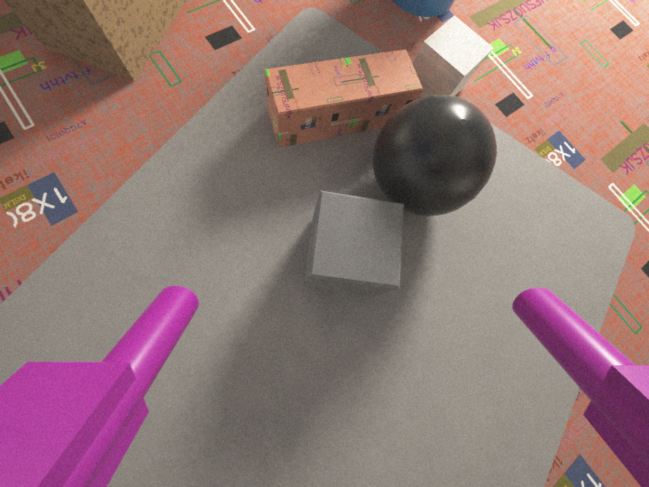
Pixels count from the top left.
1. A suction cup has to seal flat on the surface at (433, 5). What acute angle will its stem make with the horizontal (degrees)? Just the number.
4
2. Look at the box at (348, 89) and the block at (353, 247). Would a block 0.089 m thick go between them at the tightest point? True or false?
False
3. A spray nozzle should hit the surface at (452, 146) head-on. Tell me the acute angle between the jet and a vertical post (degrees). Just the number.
23
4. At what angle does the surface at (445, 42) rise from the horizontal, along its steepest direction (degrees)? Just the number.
0
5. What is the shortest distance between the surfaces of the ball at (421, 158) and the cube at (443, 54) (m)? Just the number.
0.033
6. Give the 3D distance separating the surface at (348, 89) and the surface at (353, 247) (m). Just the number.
0.099
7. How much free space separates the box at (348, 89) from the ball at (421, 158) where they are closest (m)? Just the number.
0.012
